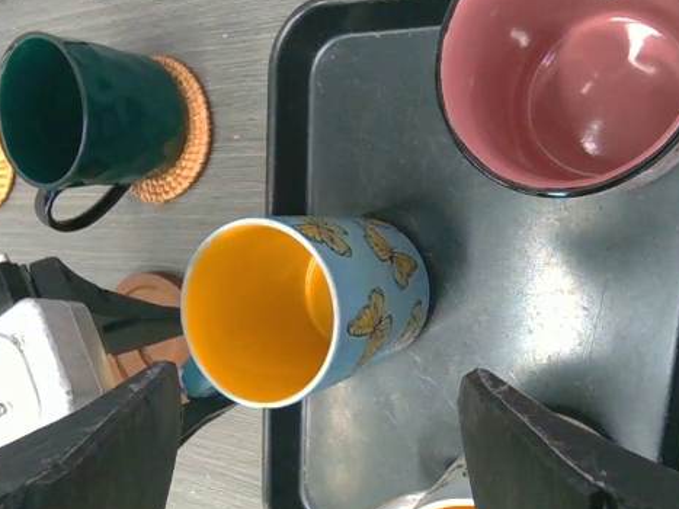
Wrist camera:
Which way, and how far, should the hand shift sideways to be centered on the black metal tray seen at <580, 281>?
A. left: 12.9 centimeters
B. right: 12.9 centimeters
B
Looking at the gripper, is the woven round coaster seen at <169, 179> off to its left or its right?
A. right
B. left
B
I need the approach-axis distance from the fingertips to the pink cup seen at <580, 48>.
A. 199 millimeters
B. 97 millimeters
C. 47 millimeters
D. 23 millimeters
A
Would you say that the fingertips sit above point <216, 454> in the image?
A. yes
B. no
A
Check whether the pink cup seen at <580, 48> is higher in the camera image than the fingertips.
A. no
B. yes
B
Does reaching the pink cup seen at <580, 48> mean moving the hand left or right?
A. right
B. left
A
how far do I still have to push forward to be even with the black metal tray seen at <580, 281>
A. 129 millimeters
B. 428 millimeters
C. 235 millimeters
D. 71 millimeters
A
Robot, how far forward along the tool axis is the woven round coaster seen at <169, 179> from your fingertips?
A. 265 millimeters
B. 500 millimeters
A
